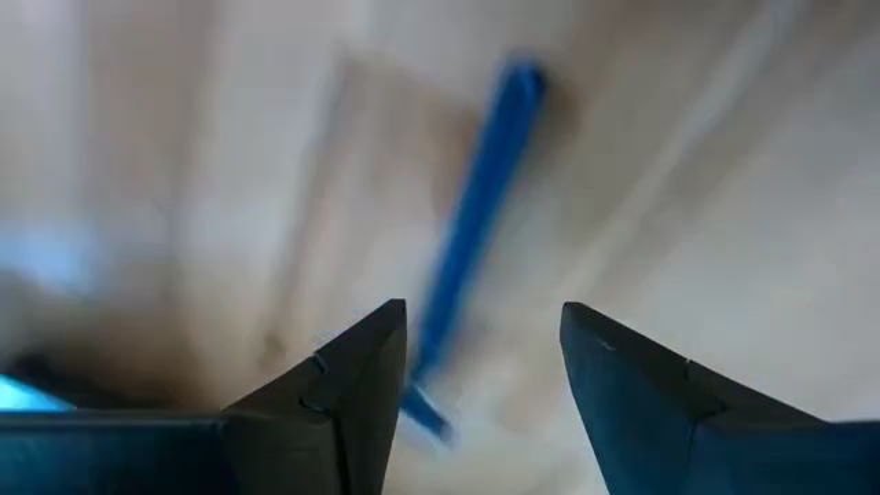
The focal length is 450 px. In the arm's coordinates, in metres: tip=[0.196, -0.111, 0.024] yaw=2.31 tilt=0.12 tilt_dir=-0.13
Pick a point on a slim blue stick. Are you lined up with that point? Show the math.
Slim blue stick: at (473, 248)
Spot straight below the gripper: (485, 264)
Offset right in the picture: about -0.004 m
Offset up in the picture: about 0.006 m
Picture right, in the arm's axes = (cos(yaw), sin(yaw)) = (cos(2.31), sin(2.31)) = (-0.674, 0.739)
Picture up, in the arm's axes = (-sin(yaw), cos(yaw)) = (-0.739, -0.674)
Move = offset right * picture right + offset up * picture up = -0.004 * (-0.674, 0.739) + 0.006 * (-0.739, -0.674) = (-0.002, -0.007) m
Goal = tip + move = (0.196, -0.111) + (-0.002, -0.007) = (0.194, -0.118) m
Length of the move = sqrt((-0.002)^2 + (-0.007)^2) = 0.007 m
Lined up (within 0.02 m)? 0.007 < 0.02, so yes
